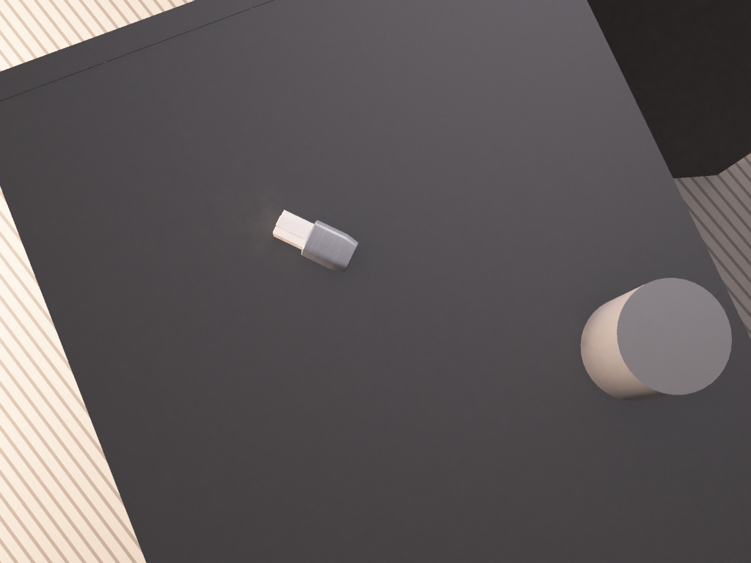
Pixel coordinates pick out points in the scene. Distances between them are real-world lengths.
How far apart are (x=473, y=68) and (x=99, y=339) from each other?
211 millimetres

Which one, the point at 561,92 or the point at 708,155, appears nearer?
the point at 561,92

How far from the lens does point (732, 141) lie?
0.97 metres

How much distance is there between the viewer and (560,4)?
1.546 feet

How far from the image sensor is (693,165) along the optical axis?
3.456 ft

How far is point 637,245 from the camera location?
454 millimetres

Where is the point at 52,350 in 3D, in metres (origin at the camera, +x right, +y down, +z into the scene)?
(-0.338, 0.072, 1.028)

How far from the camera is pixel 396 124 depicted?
456 mm

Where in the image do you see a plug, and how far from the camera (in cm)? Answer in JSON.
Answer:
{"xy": [317, 241], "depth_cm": 43.1}

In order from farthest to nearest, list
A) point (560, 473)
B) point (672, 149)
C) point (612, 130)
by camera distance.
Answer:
point (672, 149)
point (612, 130)
point (560, 473)

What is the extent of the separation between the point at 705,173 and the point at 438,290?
74.5cm

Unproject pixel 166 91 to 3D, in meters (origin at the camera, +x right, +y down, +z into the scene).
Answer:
(-0.096, -0.087, 0.450)

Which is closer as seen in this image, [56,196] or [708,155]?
[56,196]

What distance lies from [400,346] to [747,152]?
2.332ft

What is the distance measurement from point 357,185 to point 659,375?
15.7 cm

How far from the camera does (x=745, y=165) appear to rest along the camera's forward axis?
43.96 inches

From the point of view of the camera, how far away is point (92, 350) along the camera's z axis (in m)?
0.43

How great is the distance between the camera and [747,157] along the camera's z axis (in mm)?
1118
